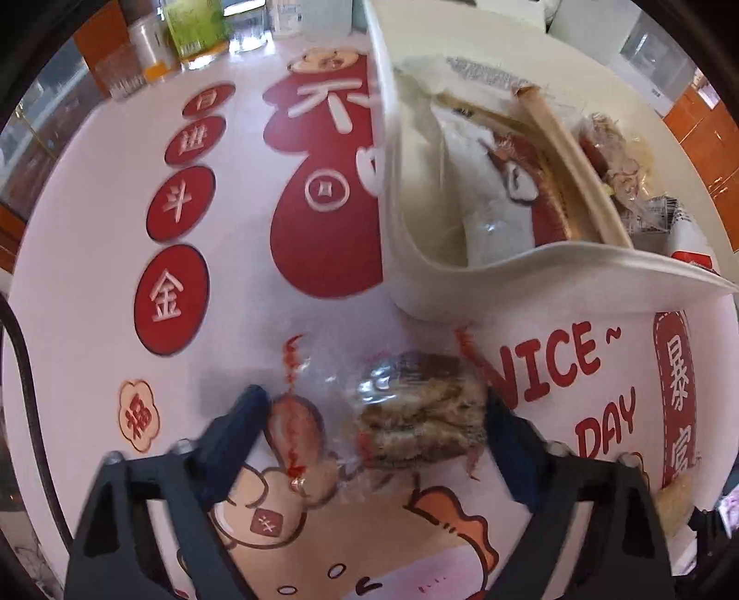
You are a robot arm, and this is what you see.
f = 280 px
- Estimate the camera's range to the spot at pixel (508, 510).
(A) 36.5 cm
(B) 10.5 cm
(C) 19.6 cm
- (B) 10.5 cm
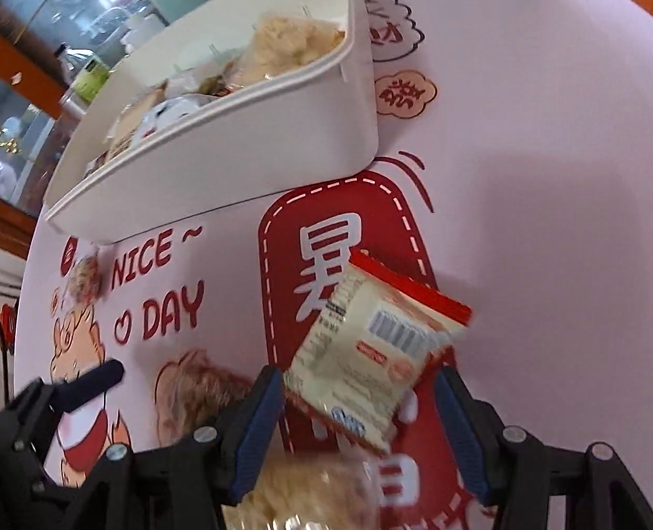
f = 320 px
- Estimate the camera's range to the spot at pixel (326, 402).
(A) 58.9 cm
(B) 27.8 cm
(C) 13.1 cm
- (C) 13.1 cm
